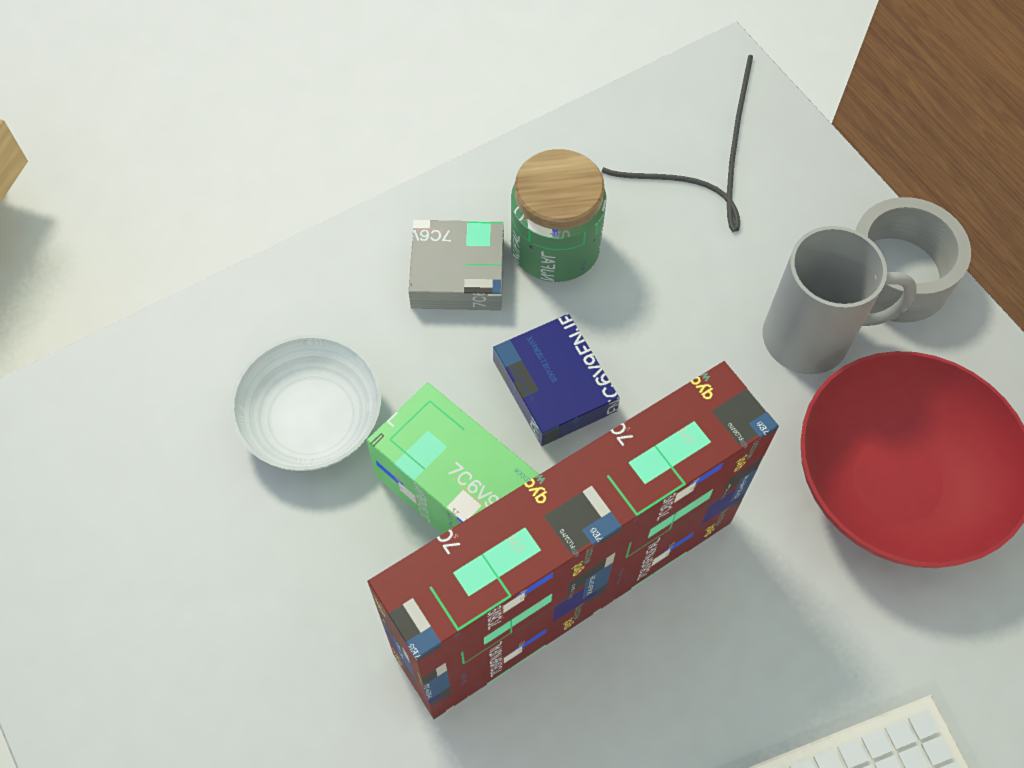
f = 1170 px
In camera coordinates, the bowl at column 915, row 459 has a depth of 947 millimetres.
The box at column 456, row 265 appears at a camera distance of 998 millimetres.
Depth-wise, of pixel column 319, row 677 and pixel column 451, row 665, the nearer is pixel column 451, row 665.
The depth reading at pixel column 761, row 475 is 944 millimetres.
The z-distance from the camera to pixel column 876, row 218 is 1000 millimetres.
